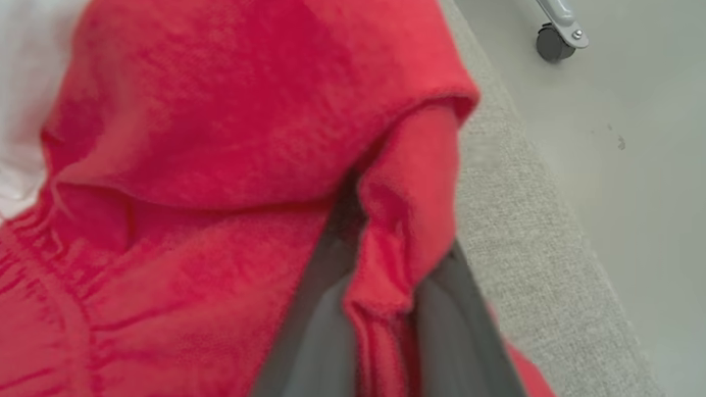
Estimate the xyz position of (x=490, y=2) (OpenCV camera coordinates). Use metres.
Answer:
(0.250, -0.354, 0.872)

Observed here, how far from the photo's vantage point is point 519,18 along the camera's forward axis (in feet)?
2.85

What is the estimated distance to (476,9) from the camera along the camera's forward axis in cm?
84.6

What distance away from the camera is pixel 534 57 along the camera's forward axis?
0.83m

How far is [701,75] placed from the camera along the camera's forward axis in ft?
2.96

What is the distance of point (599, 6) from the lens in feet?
3.04

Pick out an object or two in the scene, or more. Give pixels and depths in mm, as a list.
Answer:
- castered leg [558, 32]: 776 mm

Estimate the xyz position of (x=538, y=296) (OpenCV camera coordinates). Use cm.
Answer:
(6.7, 3.5, 18.5)

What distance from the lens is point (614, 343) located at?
0.19 m

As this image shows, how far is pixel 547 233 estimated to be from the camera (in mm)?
197

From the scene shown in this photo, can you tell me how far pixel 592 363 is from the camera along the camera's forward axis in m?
0.19
